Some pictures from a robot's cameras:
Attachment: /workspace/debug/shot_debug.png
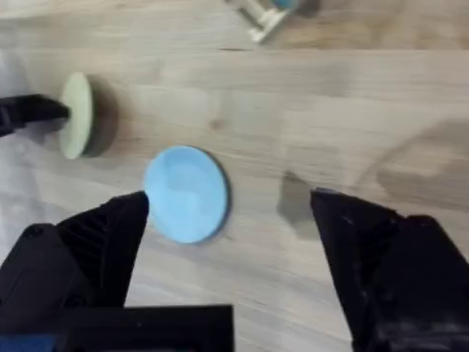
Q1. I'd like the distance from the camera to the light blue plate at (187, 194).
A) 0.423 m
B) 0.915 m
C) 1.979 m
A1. A

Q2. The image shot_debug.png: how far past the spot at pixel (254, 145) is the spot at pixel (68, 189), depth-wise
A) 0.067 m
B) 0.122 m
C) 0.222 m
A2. B

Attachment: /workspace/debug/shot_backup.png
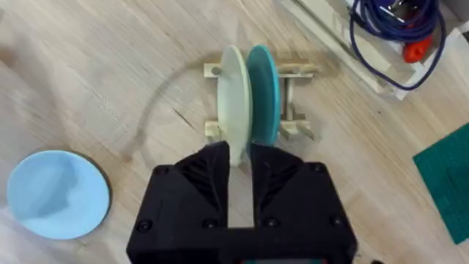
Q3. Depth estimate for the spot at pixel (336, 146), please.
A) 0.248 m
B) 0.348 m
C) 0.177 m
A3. B

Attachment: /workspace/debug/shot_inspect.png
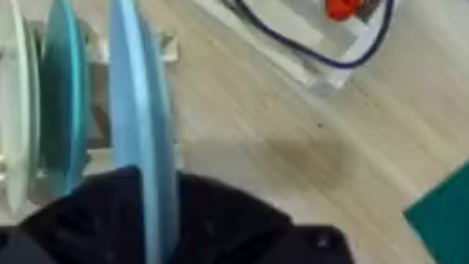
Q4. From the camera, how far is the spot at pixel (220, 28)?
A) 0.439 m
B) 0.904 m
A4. A

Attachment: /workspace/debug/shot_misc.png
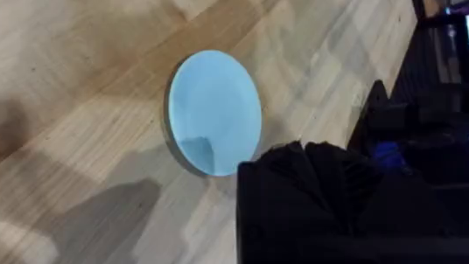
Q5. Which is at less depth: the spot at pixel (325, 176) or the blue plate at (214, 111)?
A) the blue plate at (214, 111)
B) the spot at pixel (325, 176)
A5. B

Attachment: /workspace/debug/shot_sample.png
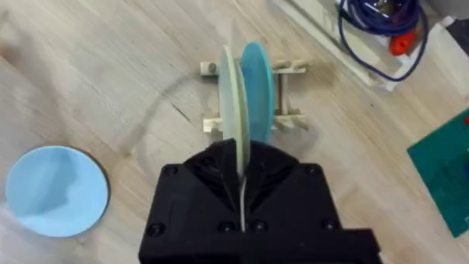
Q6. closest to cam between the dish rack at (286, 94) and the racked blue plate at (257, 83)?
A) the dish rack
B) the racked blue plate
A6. B

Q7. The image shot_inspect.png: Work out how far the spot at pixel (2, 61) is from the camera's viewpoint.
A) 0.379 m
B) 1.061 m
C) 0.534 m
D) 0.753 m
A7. A

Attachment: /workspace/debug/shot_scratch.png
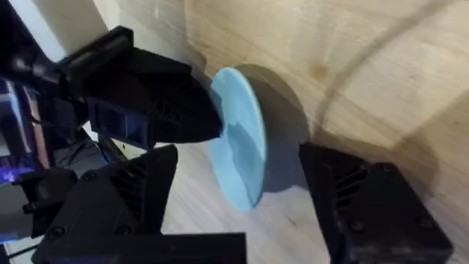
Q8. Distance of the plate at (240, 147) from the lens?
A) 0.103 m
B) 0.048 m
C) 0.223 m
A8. C

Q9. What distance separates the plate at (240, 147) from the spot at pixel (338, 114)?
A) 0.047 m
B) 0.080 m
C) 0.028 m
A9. B

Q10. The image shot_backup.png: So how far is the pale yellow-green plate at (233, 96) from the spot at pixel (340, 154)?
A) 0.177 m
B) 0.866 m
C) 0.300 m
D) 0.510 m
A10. A

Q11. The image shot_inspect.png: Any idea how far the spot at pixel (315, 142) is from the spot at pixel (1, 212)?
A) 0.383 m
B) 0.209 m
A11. B

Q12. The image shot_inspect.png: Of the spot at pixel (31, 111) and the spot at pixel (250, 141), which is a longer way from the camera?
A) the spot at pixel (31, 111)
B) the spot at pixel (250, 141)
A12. B

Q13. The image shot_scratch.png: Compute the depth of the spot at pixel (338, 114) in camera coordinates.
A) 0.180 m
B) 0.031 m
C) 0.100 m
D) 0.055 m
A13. A

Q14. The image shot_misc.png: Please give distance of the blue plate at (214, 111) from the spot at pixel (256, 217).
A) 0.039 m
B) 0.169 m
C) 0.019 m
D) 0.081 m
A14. B

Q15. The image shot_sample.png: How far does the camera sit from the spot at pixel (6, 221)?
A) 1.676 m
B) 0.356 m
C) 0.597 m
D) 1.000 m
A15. B

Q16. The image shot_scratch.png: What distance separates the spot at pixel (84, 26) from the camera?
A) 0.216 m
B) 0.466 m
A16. A

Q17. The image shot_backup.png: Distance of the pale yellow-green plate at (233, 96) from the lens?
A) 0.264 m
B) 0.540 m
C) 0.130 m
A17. A

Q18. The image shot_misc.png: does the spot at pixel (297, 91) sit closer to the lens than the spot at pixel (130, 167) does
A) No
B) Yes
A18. A

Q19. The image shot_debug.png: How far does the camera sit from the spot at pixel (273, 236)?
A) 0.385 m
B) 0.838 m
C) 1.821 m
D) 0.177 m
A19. A

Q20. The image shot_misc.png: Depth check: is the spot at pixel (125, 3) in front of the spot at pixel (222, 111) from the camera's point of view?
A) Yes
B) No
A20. A

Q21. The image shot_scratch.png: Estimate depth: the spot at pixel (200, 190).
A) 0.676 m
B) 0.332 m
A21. B

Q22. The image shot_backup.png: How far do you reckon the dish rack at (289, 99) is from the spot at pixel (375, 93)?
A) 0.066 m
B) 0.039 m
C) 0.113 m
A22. C

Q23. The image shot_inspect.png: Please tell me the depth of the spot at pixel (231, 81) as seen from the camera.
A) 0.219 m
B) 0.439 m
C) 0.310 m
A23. B

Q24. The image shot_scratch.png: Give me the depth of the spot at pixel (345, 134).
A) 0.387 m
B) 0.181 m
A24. B

